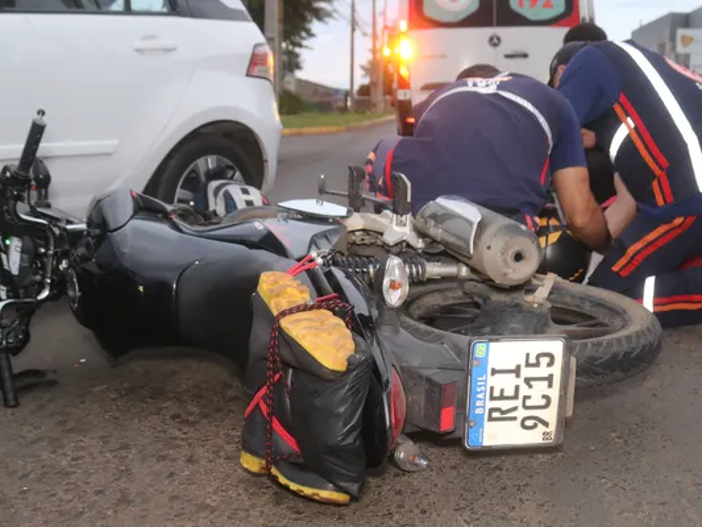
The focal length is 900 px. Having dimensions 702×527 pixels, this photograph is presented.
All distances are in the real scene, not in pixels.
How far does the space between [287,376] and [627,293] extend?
91.9 inches

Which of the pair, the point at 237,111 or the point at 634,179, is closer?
the point at 634,179

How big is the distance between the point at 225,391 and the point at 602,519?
60.9 inches

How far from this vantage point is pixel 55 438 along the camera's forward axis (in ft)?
9.79

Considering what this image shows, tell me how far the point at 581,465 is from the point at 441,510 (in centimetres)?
55

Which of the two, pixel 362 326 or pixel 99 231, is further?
pixel 99 231

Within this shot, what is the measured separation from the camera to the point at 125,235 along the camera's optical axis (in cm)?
314

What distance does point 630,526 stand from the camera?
237cm

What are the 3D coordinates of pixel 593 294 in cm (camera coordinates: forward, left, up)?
(323, -88, -11)

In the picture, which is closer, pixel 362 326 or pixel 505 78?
pixel 362 326

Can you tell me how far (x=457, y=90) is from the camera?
3.51m

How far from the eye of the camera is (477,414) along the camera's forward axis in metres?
2.32

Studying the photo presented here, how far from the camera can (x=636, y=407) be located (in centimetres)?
325

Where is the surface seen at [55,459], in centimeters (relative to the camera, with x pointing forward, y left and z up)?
(283, 91, -61)

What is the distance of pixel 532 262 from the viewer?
2.60 metres

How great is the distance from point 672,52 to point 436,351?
88.5 ft

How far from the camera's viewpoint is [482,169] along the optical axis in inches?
131

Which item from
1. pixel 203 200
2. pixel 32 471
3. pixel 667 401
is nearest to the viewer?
pixel 32 471

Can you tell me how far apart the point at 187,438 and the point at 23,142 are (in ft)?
6.80

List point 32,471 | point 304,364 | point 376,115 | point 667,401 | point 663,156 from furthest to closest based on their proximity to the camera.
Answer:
1. point 376,115
2. point 663,156
3. point 667,401
4. point 32,471
5. point 304,364

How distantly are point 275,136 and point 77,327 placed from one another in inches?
71.7

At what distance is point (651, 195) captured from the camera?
413 centimetres

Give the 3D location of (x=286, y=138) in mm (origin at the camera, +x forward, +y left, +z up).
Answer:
(20200, 1442, 2789)
